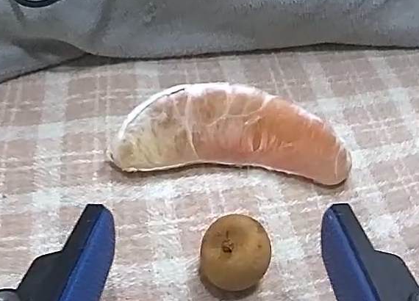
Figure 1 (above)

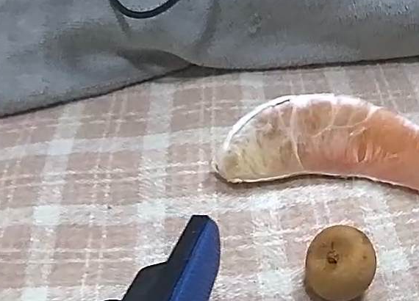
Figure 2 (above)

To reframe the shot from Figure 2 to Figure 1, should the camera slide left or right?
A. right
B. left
A
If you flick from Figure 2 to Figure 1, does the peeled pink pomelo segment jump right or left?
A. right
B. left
B
